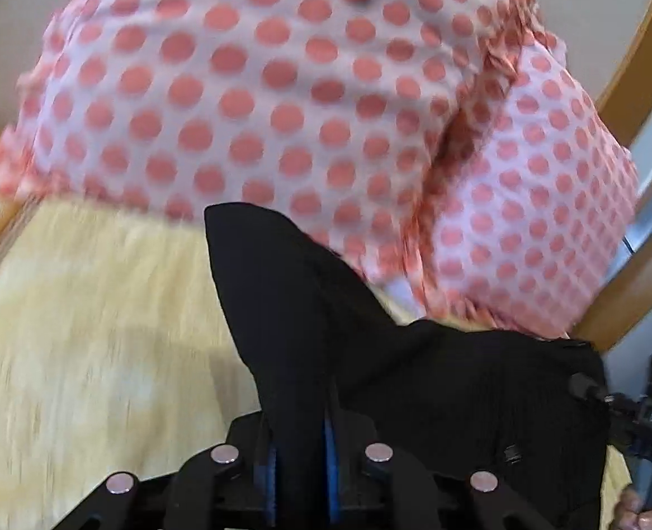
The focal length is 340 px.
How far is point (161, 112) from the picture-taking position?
0.805 ft

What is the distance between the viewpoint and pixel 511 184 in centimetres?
38.1

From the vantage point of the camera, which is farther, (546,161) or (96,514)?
(546,161)

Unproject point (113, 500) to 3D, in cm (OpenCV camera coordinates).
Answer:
(-4.6, 5.0, 5.1)

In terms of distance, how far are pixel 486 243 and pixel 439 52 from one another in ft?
0.784

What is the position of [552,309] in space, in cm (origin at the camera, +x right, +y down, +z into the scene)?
(36.1, 5.9, 45.6)

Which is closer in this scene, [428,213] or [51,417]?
[51,417]

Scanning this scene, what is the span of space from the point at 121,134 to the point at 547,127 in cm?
46.8

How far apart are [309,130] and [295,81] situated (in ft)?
0.153

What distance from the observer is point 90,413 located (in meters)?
0.147

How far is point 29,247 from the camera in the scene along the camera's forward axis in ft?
0.647

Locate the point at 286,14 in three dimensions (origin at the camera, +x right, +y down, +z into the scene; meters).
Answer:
(-0.029, -0.218, 0.238)

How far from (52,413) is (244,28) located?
1.025ft

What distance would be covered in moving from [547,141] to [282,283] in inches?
16.22

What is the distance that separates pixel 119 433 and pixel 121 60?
283 mm

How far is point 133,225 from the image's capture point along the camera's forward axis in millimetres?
269

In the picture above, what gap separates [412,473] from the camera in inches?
2.65

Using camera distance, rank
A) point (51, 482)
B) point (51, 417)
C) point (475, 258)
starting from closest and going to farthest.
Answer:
point (51, 482), point (51, 417), point (475, 258)

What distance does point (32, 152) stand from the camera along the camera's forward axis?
0.796ft

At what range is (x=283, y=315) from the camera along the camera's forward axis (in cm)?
11.0

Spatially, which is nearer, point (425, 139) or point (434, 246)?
point (425, 139)

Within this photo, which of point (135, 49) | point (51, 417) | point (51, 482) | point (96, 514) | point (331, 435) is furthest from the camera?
point (135, 49)

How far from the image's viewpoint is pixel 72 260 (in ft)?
0.699
